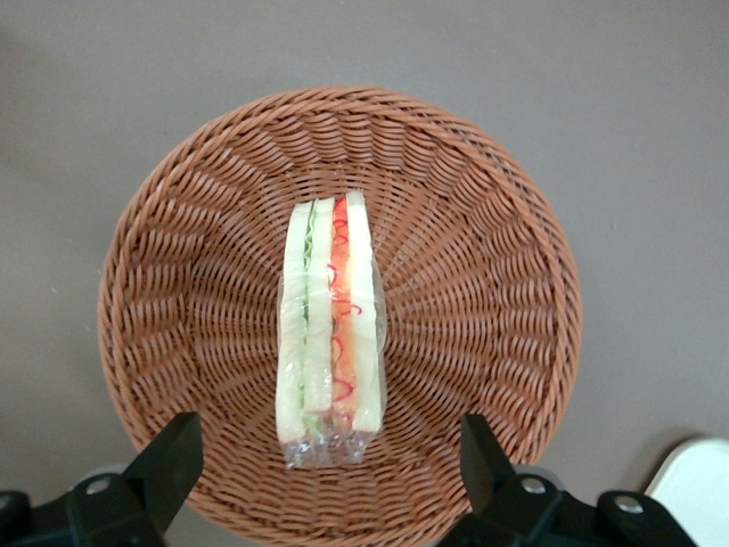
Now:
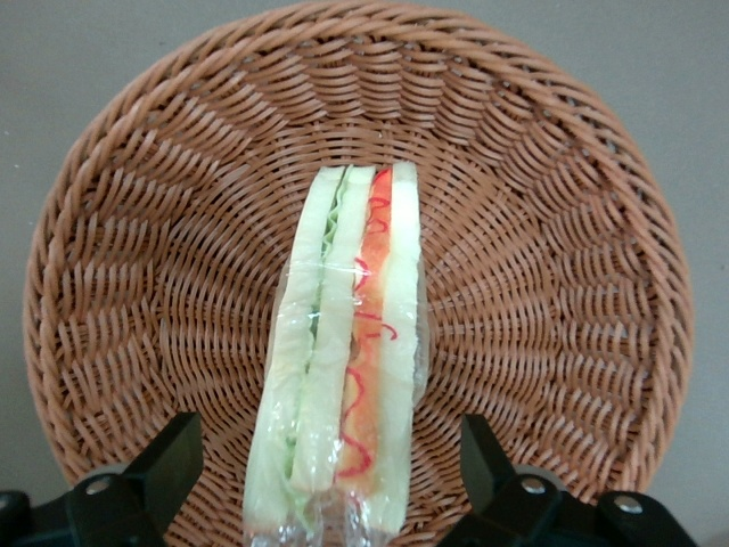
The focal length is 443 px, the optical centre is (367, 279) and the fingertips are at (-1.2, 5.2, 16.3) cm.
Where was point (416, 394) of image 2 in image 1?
[379, 345]
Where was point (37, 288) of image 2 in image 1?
[106, 324]
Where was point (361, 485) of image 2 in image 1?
[349, 404]
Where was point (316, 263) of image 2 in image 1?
[301, 272]
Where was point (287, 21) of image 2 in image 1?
[255, 110]
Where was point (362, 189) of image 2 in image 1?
[327, 215]
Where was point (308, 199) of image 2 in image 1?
[289, 229]
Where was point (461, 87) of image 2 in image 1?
[384, 133]
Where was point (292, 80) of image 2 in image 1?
[264, 147]
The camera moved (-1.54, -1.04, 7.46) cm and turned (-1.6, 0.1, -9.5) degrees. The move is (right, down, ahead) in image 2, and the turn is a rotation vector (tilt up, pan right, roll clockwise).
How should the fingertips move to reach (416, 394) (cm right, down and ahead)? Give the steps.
Match in image 1: (379, 345)
Lens distortion: small
With the camera's turn undone = (379, 345) rotated by (1.6, -0.1, 9.5) degrees = (368, 333)
Parallax in y = 333 - 394 = -61 px
Pixels from centre = 333 - 279 = 54 px
Depth = (focal length * move down - pixels from centre * move ahead) / parallax = (443 * (-1.04) - 54 * 7.46) / (-61) = (-460.72 - 402.84) / (-61) = -863.56 / (-61) = 14.2 cm
Right of the camera = (x - centre x) * depth / focal length = (416 - 367) * 14.2 / 443 = 1.6 cm
Down from the camera = (y - centre y) * depth / focal length = (394 - 279) * 14.2 / 443 = 3.7 cm
From the fingertips = (right, down, depth) - fingertips = (1.6, 3.7, 14.2) - (-1.2, 5.2, 16.3) = (2.8, -1.5, -2.1) cm
Is that point where the fingertips would close? no
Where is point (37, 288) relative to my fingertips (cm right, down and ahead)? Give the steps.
Match in image 1: (106, 324)
Lens distortion: small
With the camera's turn undone = (106, 324) rotated by (1.6, -0.1, 9.5) degrees = (102, 268)
Parallax in x = 102 - 37 = 65 px
Pixels from centre = 102 - 367 = -265 px
Depth = (focal length * move right - pixels from centre * move ahead) / parallax = (443 * (-1.54) - (-265) * 7.46) / 65 = (-682.22 - (-1976.9)) / 65 = 1294.68 / 65 = 19.9 cm
Right of the camera ≈ -15.0 cm
Down from the camera ≈ 0.4 cm
From the fingertips = (right, down, depth) - fingertips = (-15.0, 0.4, 19.9) - (-1.2, 5.2, 16.3) = (-13.8, -4.8, 3.6) cm
Is that point where the fingertips would close? no
